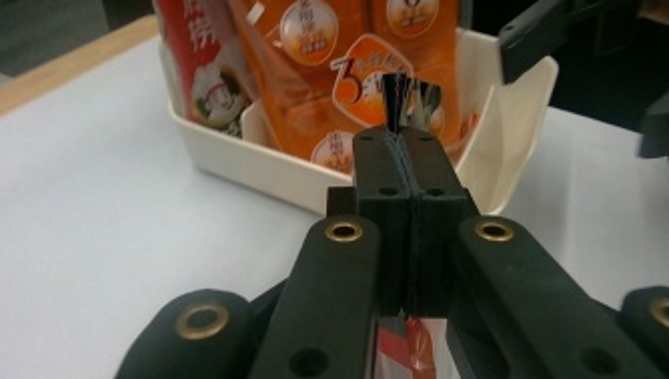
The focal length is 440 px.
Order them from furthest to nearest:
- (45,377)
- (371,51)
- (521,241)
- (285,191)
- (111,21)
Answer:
(111,21) > (285,191) > (371,51) > (45,377) > (521,241)

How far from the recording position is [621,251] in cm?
28.6

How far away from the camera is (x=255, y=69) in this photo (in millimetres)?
251

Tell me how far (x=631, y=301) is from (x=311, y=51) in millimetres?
217

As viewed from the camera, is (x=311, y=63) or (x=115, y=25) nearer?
(x=311, y=63)

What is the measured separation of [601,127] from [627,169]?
0.06 m

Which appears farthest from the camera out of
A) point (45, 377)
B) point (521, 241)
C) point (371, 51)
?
point (371, 51)

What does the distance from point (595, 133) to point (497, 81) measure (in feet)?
0.48

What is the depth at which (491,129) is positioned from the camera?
309 mm

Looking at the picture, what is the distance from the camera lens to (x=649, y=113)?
0.14 m

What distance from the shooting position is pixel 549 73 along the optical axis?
0.28 m

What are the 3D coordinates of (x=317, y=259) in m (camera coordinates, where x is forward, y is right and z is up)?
(0.070, -0.003, -0.011)

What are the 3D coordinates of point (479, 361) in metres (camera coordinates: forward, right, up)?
(0.073, 0.025, -0.029)

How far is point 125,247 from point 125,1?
48.49 inches

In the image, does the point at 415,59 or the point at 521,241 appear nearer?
the point at 521,241

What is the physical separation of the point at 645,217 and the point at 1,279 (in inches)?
16.69

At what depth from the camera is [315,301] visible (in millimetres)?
61

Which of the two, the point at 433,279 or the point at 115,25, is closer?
the point at 433,279

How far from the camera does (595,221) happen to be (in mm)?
306

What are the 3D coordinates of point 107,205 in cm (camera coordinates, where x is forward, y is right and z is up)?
(29.7, -14.9, -1.0)

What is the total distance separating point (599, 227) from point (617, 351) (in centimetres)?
29.9

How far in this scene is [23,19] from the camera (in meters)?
1.92

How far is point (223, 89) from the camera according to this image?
285mm
